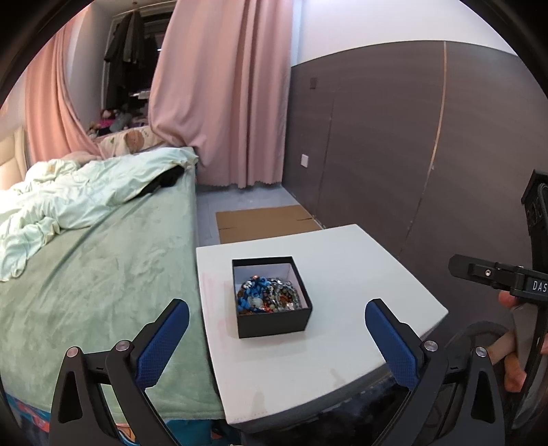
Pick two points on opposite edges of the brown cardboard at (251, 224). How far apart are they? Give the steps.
True size ≈ 68.1 cm
Opposite edges: (218, 228), (312, 218)
Size in pixels = √((312 - 218)² + (228 - 218)²) = 95 px
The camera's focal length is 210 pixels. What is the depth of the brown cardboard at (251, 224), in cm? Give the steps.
Depth = focal length · true size / size in pixels = 210 · 68.1 / 95 = 150.5 cm
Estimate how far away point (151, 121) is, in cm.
121.0
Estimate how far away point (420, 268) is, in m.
0.719
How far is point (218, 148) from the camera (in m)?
1.584
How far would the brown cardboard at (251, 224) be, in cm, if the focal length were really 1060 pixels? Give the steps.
Depth = focal length · true size / size in pixels = 1060 · 68.1 / 95 = 759.9 cm
